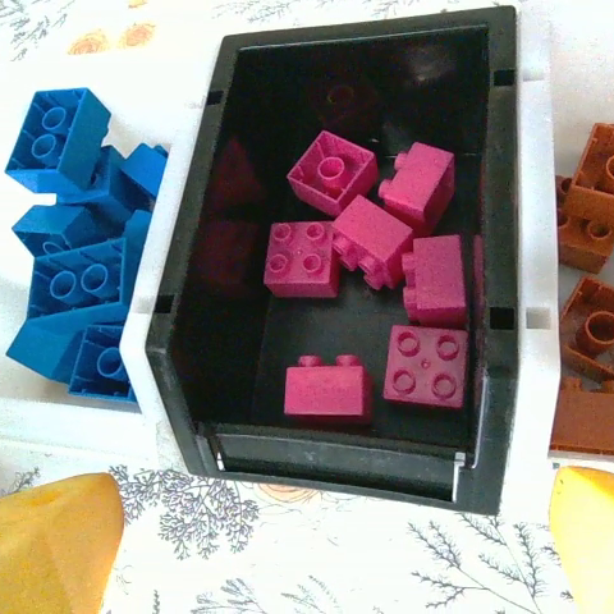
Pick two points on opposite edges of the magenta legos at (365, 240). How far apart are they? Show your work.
Real size ~ 3.5 cm
Opposite edges: (335, 220), (401, 264)
Size in pixels = sqrt((401 - 335)**2 + (264 - 220)**2) = 79 px
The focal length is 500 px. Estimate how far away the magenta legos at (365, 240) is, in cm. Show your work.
Distance = focal length * real size / size in pixels = 500 * 3.5 / 79 = 22.2 cm
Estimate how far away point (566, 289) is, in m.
0.216
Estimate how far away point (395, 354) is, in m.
0.207
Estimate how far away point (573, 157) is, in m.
0.234
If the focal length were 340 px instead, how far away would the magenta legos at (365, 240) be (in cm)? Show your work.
Distance = focal length * real size / size in pixels = 340 * 3.5 / 79 = 15.1 cm
